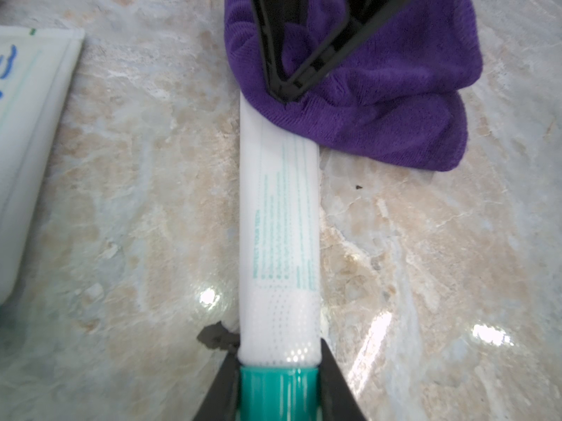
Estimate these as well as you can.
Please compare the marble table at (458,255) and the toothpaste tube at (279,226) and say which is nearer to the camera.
toothpaste tube
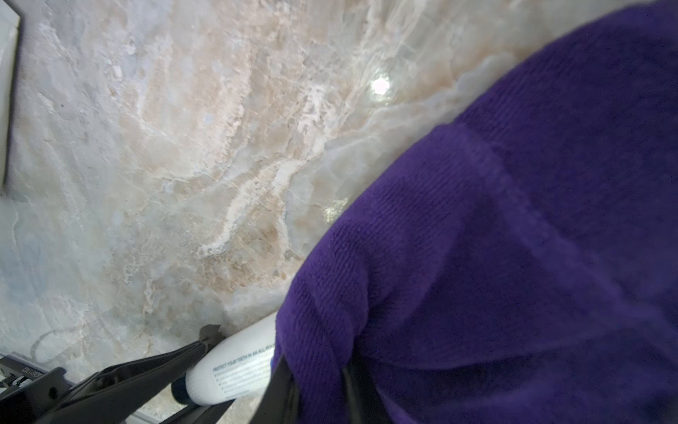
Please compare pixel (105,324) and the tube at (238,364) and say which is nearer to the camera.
tube at (238,364)
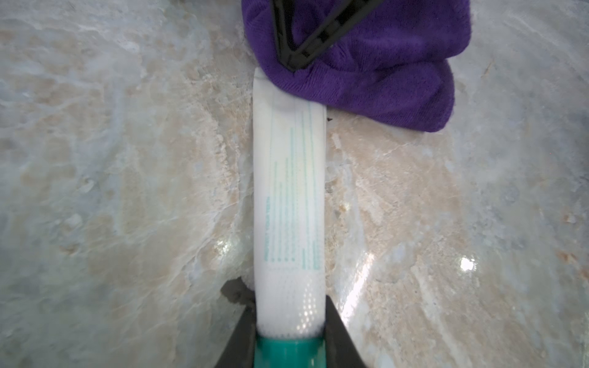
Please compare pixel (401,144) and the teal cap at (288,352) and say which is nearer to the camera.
teal cap at (288,352)
